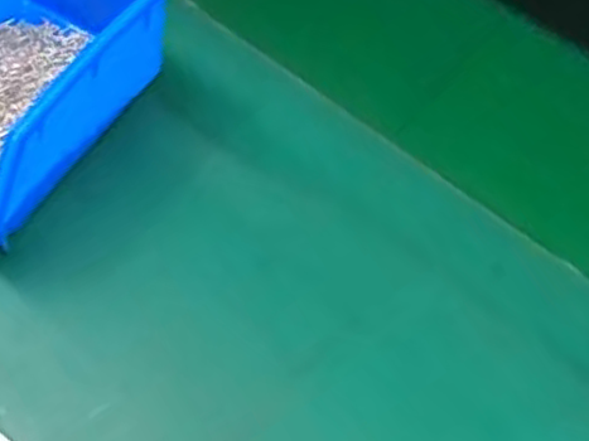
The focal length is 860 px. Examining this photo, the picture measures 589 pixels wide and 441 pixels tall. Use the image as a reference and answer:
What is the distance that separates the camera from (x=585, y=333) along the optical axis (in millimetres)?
381

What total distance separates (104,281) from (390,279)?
12.3 cm

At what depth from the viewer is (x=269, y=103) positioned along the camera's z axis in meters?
0.425

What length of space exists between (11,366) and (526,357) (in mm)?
212

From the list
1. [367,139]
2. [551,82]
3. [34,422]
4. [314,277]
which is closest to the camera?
[34,422]

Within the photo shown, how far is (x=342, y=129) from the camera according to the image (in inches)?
16.36

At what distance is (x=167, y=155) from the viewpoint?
40.2 centimetres

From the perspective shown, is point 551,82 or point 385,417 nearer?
point 385,417

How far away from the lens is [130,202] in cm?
38.6

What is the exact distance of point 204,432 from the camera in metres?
0.344

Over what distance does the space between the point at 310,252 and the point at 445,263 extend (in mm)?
60

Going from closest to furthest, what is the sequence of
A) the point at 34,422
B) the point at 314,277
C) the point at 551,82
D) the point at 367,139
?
the point at 34,422
the point at 314,277
the point at 367,139
the point at 551,82

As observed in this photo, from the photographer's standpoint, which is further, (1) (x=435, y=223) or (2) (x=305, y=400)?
(1) (x=435, y=223)

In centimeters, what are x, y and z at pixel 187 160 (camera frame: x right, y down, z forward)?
(-5.1, -2.8, 40.2)

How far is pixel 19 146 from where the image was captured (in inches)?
12.89

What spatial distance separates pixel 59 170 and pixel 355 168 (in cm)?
13.6

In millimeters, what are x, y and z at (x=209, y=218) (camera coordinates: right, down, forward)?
(-38, -1, 384)

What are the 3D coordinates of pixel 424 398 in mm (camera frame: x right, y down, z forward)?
(52, 71, 355)

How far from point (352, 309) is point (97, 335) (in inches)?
4.20

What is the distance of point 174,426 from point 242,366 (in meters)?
0.036

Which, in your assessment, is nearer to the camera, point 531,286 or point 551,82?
point 531,286

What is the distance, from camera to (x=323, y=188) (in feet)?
1.305

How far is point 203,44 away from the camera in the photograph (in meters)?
0.437
